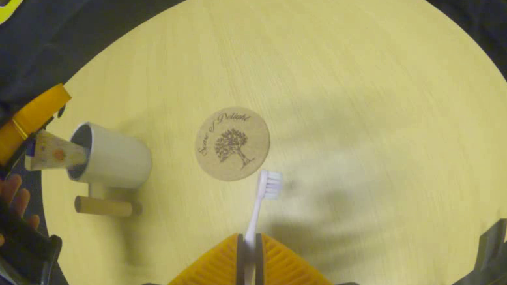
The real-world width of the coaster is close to 87 mm.
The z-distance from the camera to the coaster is 238 mm.
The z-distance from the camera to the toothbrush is 150 mm.
